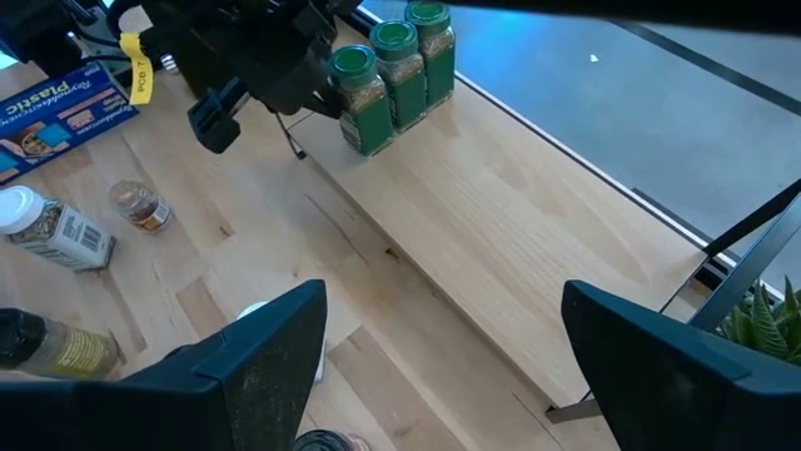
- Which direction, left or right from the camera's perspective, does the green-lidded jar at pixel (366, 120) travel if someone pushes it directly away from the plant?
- Left.
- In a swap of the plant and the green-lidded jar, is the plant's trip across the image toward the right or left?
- Left.
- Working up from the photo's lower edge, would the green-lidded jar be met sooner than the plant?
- No.
